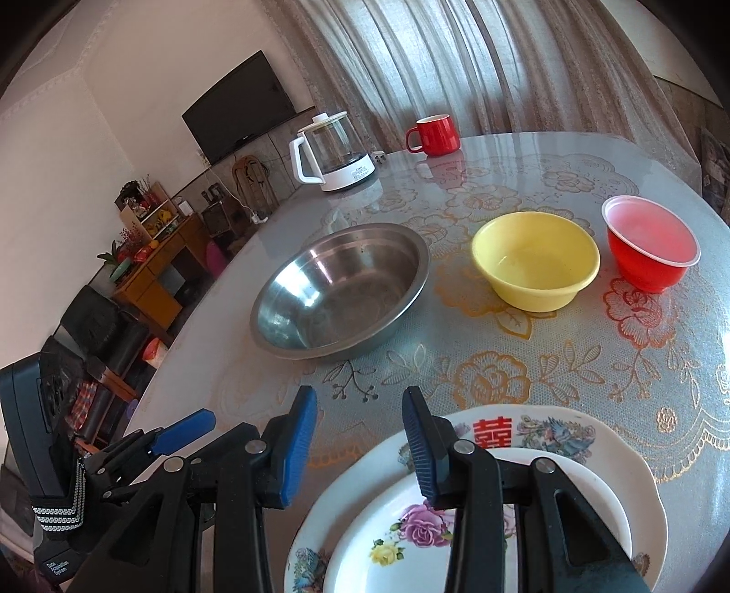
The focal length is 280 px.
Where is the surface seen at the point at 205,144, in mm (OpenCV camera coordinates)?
(-1300, -1482, 1782)

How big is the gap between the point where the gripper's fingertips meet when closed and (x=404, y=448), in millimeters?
39

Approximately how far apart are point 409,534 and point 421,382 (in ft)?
0.36

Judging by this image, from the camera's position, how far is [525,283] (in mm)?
216

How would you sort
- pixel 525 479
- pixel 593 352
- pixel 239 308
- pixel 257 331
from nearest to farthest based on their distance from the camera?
pixel 525 479, pixel 593 352, pixel 257 331, pixel 239 308

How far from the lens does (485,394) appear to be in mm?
175

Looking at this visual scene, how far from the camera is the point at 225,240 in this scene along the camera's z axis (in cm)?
234.8

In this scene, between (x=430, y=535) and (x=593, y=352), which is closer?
(x=430, y=535)

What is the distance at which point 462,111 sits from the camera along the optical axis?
3.976ft

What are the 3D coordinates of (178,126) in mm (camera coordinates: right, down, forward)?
(-1610, -1716, 1667)

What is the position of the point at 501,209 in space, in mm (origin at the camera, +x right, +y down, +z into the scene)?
(185, -143, 312)

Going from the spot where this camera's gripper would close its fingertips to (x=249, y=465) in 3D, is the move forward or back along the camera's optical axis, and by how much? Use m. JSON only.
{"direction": "back", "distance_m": 0.062}

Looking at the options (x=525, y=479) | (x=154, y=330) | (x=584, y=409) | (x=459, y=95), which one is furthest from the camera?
(x=154, y=330)

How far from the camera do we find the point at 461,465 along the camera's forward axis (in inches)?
2.80

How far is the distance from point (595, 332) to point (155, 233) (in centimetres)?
331.6

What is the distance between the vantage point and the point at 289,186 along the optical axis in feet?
6.66

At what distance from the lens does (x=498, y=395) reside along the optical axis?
17.0cm

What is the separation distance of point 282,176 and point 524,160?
2006 mm

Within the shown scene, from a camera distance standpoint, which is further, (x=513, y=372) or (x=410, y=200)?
(x=410, y=200)

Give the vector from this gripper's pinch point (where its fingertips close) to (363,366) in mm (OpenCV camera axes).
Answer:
(3, 4, 104)

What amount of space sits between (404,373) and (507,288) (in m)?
0.10

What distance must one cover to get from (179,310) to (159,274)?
412mm

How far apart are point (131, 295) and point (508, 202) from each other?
2706 millimetres

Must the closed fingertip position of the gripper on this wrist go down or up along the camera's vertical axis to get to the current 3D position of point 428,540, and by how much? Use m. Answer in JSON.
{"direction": "down", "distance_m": 0.080}

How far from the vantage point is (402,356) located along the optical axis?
22.6 centimetres

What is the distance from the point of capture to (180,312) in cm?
240.4

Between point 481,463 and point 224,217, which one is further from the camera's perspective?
point 224,217
